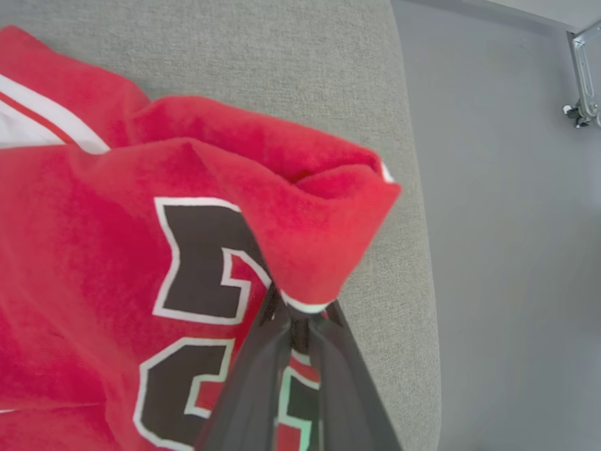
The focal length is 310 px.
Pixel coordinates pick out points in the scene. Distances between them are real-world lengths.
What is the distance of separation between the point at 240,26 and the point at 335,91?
0.277ft

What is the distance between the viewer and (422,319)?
0.243 meters

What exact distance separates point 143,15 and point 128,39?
21 mm

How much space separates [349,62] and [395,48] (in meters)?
0.050

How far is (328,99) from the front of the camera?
236 mm

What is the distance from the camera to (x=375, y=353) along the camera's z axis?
21.7cm

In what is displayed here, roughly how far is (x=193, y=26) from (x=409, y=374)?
0.958 ft

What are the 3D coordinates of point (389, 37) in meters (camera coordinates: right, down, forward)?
(0.078, -0.165, 0.270)

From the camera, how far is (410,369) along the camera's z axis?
230 millimetres

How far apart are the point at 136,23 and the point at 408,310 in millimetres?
276

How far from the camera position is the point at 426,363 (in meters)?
0.237

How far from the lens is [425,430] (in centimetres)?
22.9

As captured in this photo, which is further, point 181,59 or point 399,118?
point 399,118

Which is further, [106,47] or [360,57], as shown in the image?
[360,57]

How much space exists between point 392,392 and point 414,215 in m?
0.133

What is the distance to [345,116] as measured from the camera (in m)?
0.239

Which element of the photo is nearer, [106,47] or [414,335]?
[106,47]

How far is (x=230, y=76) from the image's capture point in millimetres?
212

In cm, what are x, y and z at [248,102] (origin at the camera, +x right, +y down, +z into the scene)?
(-3.6, -8.5, 21.3)

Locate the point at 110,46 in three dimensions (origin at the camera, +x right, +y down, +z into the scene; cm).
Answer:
(-12.0, -11.3, 18.8)

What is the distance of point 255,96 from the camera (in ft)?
0.708
